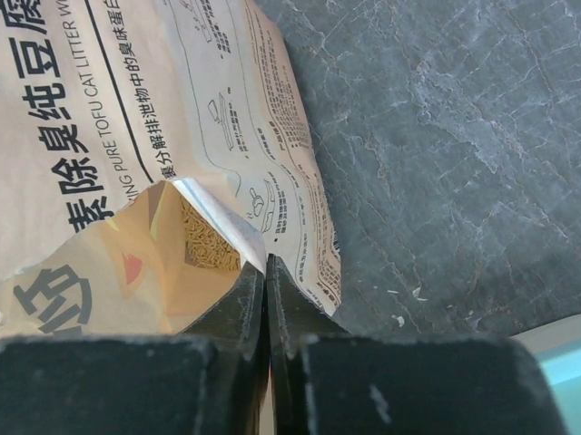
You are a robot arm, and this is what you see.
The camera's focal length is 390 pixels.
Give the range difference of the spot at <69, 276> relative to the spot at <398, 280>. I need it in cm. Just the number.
-13.2

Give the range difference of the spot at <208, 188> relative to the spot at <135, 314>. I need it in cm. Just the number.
-6.0

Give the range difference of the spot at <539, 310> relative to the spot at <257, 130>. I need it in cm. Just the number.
11.4

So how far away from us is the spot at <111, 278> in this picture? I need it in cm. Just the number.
18.5

